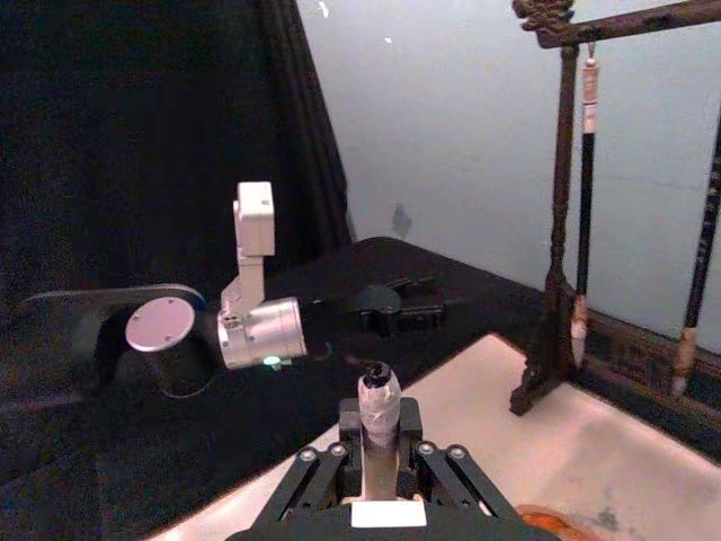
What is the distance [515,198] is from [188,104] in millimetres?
630

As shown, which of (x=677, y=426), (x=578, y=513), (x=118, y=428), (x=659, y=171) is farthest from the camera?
(x=118, y=428)

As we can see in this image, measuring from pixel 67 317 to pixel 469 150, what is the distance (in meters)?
0.56

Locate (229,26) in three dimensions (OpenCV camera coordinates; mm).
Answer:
(-250, -475, 854)

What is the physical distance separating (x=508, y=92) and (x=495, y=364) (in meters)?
0.35

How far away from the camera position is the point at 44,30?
2.336 ft

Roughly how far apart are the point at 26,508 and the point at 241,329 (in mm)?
723

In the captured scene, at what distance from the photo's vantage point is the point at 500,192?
64.8 centimetres

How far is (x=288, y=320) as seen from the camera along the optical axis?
398 mm

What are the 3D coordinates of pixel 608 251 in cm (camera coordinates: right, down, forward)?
(30.7, -2.3, 53.8)

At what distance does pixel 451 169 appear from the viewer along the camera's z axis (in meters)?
0.72

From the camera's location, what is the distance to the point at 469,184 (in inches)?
27.38

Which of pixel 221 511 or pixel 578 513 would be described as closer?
pixel 578 513

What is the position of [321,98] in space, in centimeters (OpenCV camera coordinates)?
(-7.8, -37.0, 95.1)

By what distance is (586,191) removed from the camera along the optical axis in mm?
340

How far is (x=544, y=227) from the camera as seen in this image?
60.5cm

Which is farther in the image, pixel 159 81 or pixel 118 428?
pixel 159 81

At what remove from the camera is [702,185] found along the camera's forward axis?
42.9cm

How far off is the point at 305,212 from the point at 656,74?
0.73m

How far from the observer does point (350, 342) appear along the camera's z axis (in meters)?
0.61

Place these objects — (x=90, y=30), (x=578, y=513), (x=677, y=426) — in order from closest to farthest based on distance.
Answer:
1. (x=578, y=513)
2. (x=677, y=426)
3. (x=90, y=30)

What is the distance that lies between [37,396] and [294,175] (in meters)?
0.72

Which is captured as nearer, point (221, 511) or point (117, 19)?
point (221, 511)
